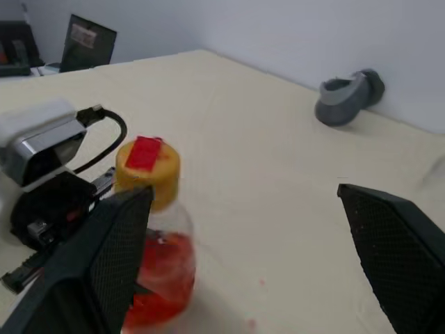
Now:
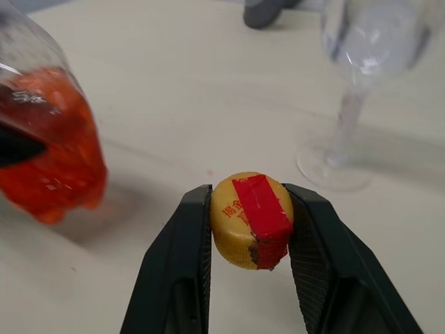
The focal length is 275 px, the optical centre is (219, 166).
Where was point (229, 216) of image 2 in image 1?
out of view
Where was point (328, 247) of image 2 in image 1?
on the gripper
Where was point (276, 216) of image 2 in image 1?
on the gripper
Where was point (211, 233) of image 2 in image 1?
on the gripper
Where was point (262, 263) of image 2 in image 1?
on the gripper
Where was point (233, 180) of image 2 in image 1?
moved
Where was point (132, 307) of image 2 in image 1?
on the gripper
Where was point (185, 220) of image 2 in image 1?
on the gripper
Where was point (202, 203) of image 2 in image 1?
on the gripper
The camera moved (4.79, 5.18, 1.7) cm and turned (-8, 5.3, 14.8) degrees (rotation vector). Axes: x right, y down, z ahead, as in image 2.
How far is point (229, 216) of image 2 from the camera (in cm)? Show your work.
In image 1: out of view, so can't triangulate
Depth ~ 8.0 cm
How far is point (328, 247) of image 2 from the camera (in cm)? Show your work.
In image 1: it moves with the camera, so can't triangulate
Depth ~ 6.3 cm
